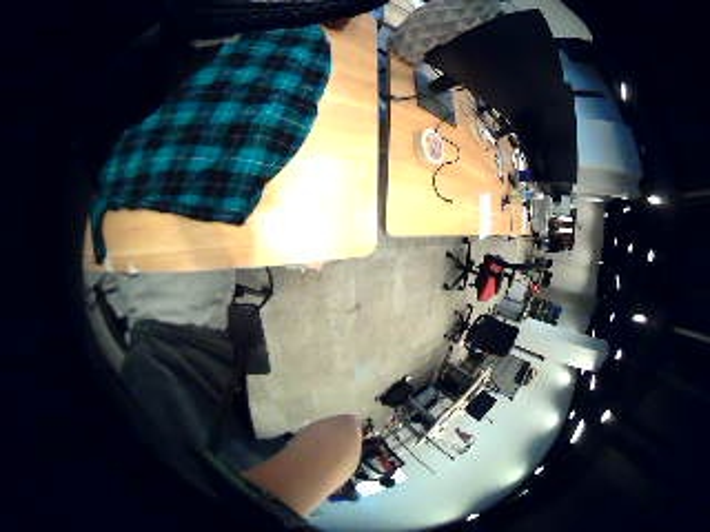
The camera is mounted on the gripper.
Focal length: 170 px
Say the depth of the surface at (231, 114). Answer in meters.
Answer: Roughly 0.189 m.
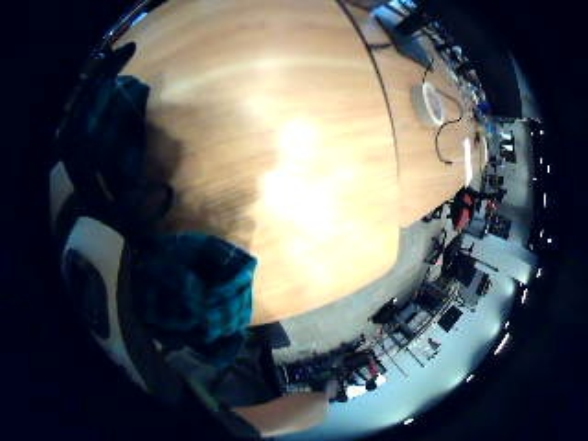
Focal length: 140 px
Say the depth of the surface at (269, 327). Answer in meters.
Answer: Roughly 0.293 m.
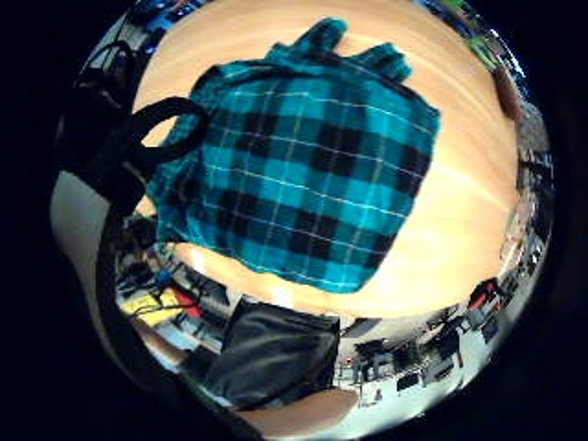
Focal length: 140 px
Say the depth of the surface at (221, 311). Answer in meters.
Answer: Roughly 1.498 m.
